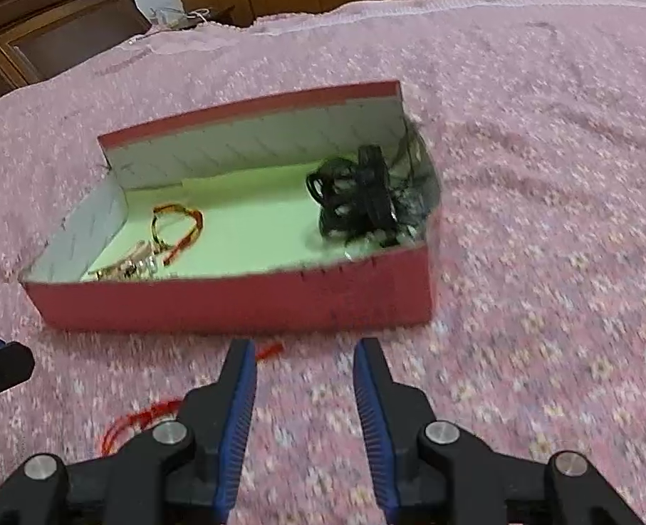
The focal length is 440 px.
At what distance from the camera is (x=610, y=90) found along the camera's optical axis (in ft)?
1.077

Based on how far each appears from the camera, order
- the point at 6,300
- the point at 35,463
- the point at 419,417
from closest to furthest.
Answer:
1. the point at 35,463
2. the point at 419,417
3. the point at 6,300

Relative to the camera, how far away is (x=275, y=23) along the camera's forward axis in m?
1.136

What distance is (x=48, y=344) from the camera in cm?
27.2

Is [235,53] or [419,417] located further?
[235,53]

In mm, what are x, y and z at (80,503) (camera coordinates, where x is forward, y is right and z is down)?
(62, -44, 45)

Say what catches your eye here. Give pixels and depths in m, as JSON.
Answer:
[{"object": "flowered bedspread", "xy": [622, 246], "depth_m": 0.211}]

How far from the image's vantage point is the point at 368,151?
0.977 ft

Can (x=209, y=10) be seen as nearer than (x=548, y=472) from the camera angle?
No

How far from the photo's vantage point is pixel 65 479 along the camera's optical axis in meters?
0.065

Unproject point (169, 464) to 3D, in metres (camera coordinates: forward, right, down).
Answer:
(0.072, -0.028, 0.038)

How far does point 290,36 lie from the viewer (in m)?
0.908

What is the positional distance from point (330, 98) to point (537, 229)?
0.174 m

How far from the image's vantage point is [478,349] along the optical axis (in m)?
0.205

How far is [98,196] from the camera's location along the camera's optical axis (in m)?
0.352

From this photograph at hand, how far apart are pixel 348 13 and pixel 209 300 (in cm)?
105.2

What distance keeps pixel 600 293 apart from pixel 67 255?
0.369 metres

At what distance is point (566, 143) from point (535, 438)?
246mm
